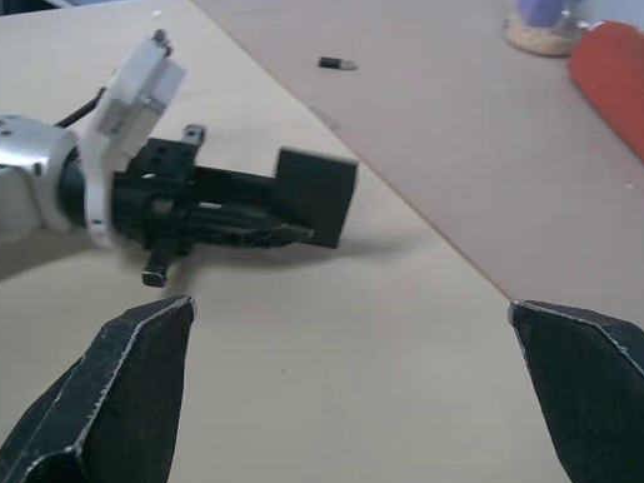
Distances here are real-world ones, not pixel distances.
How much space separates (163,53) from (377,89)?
0.842 feet

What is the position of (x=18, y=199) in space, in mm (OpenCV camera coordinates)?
(-157, -22, 252)

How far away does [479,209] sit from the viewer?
0.341m

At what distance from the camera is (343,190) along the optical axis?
10.51 inches

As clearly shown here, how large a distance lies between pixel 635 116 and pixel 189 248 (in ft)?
1.223

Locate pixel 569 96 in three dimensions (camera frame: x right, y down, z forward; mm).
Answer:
(239, -139, 481)

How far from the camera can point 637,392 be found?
6.6 centimetres

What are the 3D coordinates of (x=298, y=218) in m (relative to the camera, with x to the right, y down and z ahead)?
(-0.013, -0.013, 0.276)

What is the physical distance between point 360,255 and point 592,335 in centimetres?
22.5

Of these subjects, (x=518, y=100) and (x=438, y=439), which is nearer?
(x=438, y=439)

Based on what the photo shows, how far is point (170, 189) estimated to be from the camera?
0.844 ft

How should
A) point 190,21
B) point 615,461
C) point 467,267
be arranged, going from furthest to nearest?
point 190,21 → point 467,267 → point 615,461

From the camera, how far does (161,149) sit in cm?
27.9

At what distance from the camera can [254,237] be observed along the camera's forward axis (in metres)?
0.275

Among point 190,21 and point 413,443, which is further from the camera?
point 190,21

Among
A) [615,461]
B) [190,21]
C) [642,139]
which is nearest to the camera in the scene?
[615,461]

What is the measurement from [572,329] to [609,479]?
23mm

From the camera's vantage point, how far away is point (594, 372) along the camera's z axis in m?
0.075

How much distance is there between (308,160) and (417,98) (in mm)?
230

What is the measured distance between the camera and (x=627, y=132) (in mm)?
416

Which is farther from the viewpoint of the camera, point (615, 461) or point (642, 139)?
point (642, 139)

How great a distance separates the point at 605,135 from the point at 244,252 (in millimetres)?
338

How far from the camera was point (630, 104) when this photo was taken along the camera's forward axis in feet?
1.367
